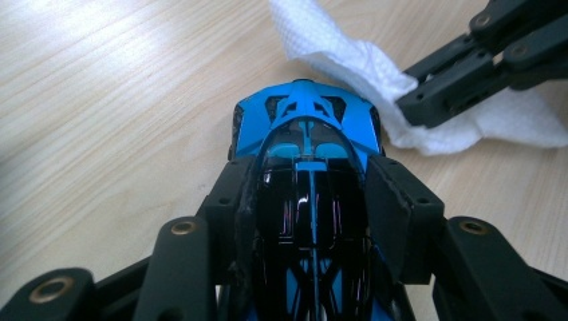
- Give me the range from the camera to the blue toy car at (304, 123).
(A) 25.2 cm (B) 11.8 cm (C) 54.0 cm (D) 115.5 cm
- B
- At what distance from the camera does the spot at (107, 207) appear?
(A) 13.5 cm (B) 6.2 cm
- A
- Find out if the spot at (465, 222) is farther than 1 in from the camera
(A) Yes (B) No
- A
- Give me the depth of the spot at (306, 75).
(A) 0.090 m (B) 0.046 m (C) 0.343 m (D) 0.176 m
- D
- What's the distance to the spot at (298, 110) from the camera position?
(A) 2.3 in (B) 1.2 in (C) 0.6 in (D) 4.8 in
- D
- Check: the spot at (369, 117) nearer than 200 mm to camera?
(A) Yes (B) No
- A
